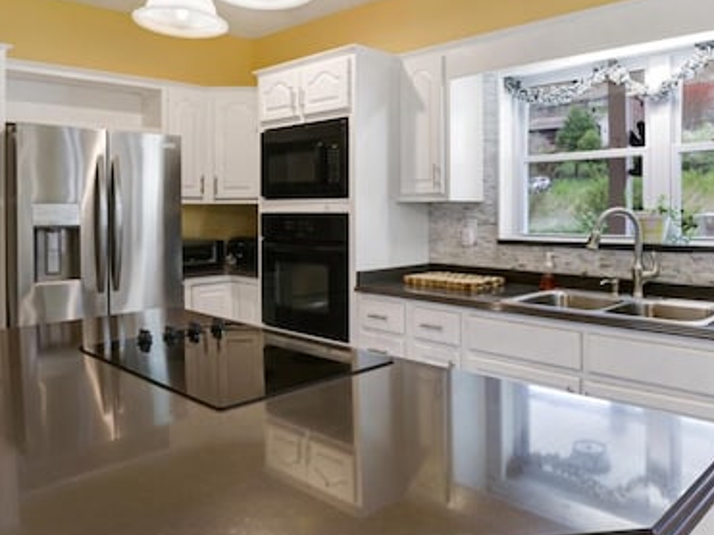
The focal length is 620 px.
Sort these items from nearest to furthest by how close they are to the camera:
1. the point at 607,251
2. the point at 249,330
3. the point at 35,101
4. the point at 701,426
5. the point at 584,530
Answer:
the point at 584,530
the point at 701,426
the point at 249,330
the point at 607,251
the point at 35,101

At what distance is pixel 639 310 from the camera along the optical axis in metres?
2.67

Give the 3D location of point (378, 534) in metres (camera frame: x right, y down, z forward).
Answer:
(0.02, 0.31, 0.75)

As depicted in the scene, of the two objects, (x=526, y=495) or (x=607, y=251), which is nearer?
(x=526, y=495)

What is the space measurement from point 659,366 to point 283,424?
159cm

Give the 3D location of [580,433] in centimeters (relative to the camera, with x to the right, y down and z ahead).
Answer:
(38, 28, 108)

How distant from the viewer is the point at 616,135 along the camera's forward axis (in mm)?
3012

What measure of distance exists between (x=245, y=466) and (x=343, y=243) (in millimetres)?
2339

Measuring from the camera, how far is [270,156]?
3.59 m

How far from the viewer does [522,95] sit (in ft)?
10.8

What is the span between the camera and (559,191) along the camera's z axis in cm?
324

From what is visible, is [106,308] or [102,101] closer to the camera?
[106,308]

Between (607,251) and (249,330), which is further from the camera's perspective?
(607,251)

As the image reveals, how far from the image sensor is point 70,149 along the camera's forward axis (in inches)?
121

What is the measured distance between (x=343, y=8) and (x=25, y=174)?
2.15 metres

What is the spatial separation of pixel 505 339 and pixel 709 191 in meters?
1.13

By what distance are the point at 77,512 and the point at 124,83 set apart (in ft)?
11.5

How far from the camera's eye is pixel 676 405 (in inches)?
85.3

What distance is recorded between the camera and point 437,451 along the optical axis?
101 cm

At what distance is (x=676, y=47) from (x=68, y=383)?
8.91 feet

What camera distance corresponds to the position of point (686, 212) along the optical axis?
9.11ft

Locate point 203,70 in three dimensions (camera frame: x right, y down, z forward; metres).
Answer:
(-1.10, -1.42, 4.34)

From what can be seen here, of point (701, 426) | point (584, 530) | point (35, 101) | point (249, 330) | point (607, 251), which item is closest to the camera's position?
point (584, 530)
